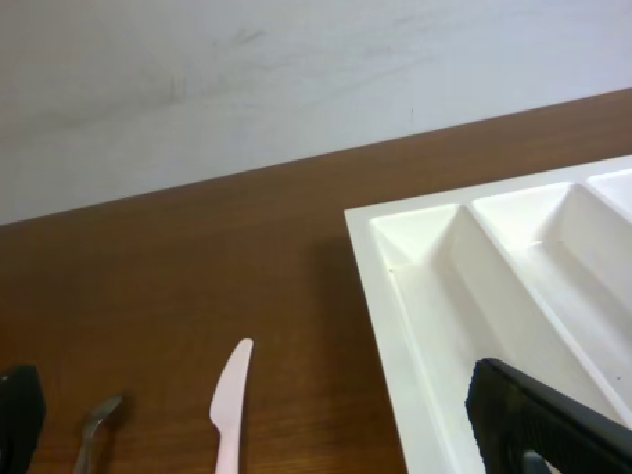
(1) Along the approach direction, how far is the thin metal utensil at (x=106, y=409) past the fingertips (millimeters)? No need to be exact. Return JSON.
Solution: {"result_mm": 150}
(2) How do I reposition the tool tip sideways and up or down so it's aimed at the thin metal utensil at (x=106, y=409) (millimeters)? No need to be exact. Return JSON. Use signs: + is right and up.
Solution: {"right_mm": -105, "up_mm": -177}
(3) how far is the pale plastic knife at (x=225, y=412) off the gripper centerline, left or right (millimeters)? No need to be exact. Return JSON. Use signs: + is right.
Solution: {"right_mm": -22}
